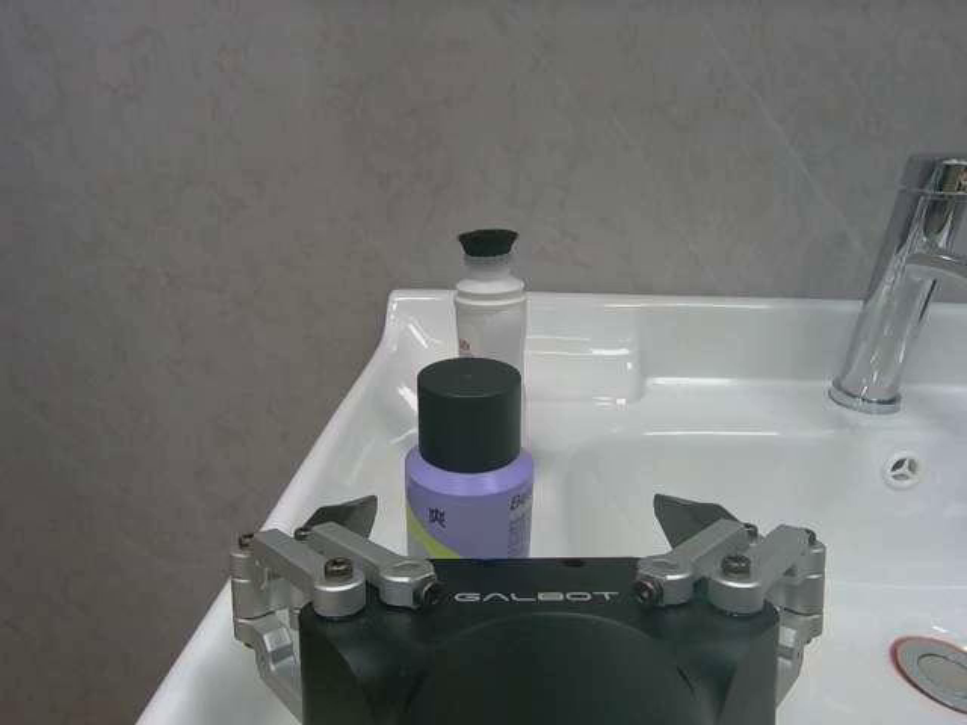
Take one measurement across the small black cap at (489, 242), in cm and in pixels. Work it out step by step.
Physical span: about 2.8 cm
Opposite edges: (460, 242), (512, 242)
Apparent span = 512 - 460 = 52 px
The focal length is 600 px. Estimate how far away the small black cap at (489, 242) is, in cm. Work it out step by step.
Distance from the camera = focal length * physical span / apparent span = 600 * 2.8 / 52 = 32.3 cm
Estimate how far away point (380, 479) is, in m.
0.362
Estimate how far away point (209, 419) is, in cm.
59.4
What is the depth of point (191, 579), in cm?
67.0
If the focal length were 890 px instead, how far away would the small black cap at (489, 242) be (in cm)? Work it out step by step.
Distance from the camera = focal length * physical span / apparent span = 890 * 2.8 / 52 = 47.9 cm
